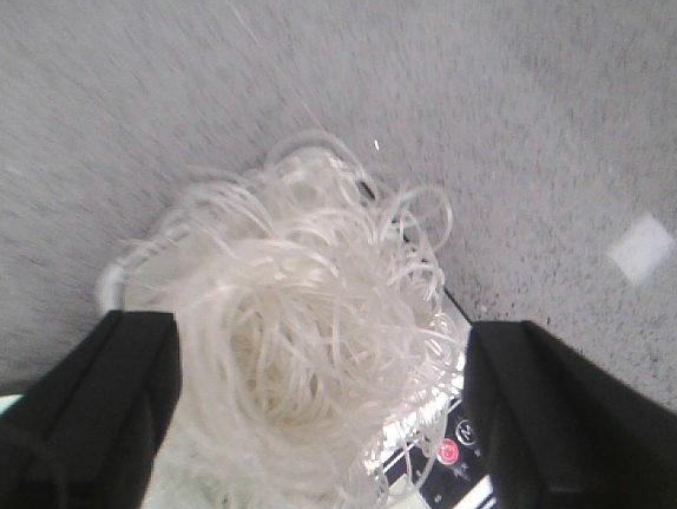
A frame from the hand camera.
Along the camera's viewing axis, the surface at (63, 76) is three hundred twenty-nine millimetres out.
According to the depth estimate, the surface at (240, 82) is three hundred fifty-five millimetres from the camera.
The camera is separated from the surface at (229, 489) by two hundred fifty-two millimetres.
